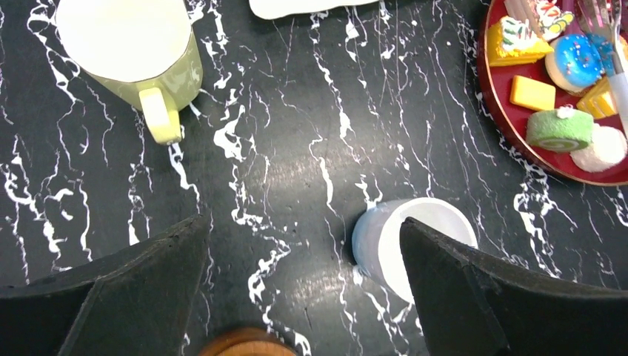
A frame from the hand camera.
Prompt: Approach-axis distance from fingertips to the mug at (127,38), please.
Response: 0.143 metres

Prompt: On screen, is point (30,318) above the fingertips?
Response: No

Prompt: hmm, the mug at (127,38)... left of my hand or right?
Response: Left

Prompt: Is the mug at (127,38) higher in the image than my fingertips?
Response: Yes

